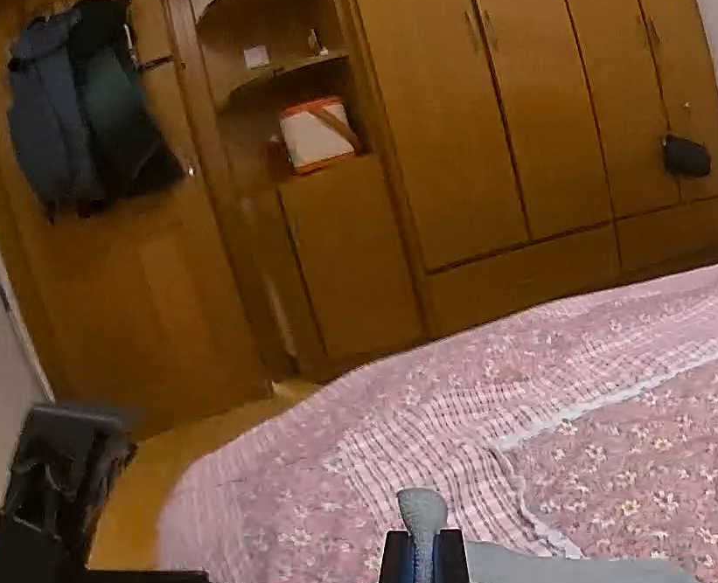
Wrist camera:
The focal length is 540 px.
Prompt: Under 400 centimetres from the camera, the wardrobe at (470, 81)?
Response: yes

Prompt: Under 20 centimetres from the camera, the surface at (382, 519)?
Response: no

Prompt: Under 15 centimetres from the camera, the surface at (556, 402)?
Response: no

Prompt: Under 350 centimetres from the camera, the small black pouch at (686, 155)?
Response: yes

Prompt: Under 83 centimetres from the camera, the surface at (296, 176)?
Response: no

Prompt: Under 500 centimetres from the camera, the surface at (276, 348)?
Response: yes

